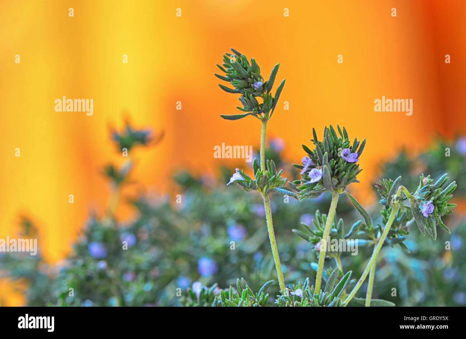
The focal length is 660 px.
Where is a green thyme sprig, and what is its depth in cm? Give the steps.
Location: (329, 164)
Edges: (299, 198), (355, 138)
Size in pixels = sqrt((355 - 299)**2 + (198 - 138)**2) = 82 px
Real size ~ 2.5 cm
Distance = focal length * real size / size in pixels = 660 * 2.5 / 82 = 20.1 cm
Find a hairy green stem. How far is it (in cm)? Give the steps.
Location: (270, 215)
Edges: (262, 121), (281, 289)
Size in pixels = sqrt((281 - 262)**2 + (289 - 121)**2) = 169 px
Real size ~ 5.4 cm
Distance = focal length * real size / size in pixels = 660 * 5.4 / 169 = 21.1 cm
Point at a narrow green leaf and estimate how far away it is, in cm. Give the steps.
Location: (360, 211)
Edges: (346, 191), (372, 227)
Size in pixels = sqrt((372 - 346)**2 + (227 - 191)**2) = 44 px
Real size ~ 1.4 cm
Distance = focal length * real size / size in pixels = 660 * 1.4 / 44 = 21.0 cm
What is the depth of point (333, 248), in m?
0.235
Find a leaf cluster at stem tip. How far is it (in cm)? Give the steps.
Location: (249, 85)
Edges: (226, 53), (270, 116)
Size in pixels = sqrt((270 - 226)**2 + (116 - 53)**2) = 77 px
Real size ~ 2.5 cm
Distance = focal length * real size / size in pixels = 660 * 2.5 / 77 = 21.4 cm
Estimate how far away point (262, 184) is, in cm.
21.3
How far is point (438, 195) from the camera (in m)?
0.205
